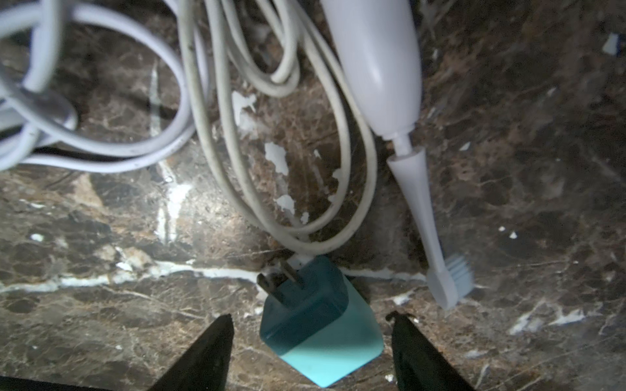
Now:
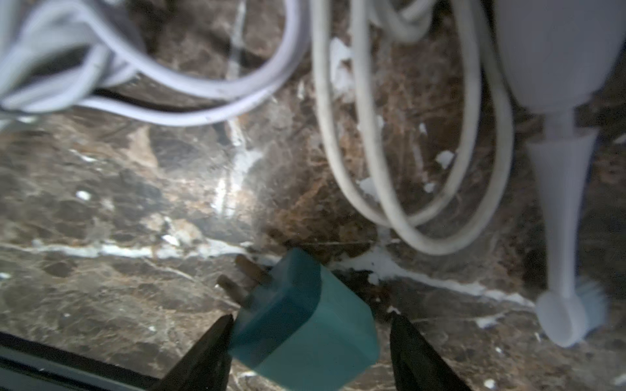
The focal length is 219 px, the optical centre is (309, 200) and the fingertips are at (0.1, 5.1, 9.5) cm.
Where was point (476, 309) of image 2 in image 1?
[391, 289]
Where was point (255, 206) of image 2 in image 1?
[193, 229]
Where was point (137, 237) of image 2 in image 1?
[93, 267]
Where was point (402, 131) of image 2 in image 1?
[301, 157]
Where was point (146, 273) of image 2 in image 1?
[106, 298]
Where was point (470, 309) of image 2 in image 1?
[386, 290]
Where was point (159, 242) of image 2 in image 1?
[114, 269]
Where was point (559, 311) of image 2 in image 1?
[438, 284]
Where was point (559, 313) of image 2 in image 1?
[438, 286]
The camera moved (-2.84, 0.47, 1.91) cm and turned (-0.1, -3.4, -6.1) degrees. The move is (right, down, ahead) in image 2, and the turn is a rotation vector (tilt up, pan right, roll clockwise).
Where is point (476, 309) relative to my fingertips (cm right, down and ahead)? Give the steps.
Match in image 1: (391, 289)
Lens distortion: small
Without the rotation = (391, 289) rotated by (0.1, 3.4, 6.1) degrees = (396, 300)
Shift in x = 396 - 476 = -80 px
Pixels from centre = 396 - 309 = 87 px
Depth = (focal length × move right - pixels from centre × move ahead) / shift = (219 × (-2.84) - 87 × 1.91) / (-80) = (-621.96 - 166.17) / (-80) = -788.13 / (-80) = 9.9 cm
Right of the camera ≈ 7.5 cm
Down from the camera ≈ 4.5 cm
Offset = (right, down, depth) - fingertips = (7.5, 4.5, 9.9) - (0.1, 5.1, 9.5) = (7.4, -0.6, 0.4) cm
Would closing now pinch that exact spot? no
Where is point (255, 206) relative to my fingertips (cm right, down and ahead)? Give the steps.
Match in image 1: (193, 229)
Lens distortion: small
Without the rotation = (193, 229) rotated by (0.1, 3.4, 6.1) degrees = (207, 216)
Shift in x = 207 - 255 = -48 px
Pixels from centre = 207 - 309 = -102 px
Depth = (focal length × move right - pixels from centre × move ahead) / shift = (219 × (-2.84) - (-102) × 1.91) / (-48) = (-621.96 - (-194.82)) / (-48) = -427.14 / (-48) = 8.9 cm
Right of the camera = (x - centre x) × depth / focal length = (255 - 309) × 8.9 / 219 = -2.2 cm
Down from the camera = (y - centre y) × depth / focal length = (206 - 200) × 8.9 / 219 = 0.2 cm
Offset = (right, down, depth) - fingertips = (-2.2, 0.2, 8.9) - (0.1, 5.1, 9.5) = (-2.3, -4.9, -0.6) cm
Would closing now pinch that exact spot? no
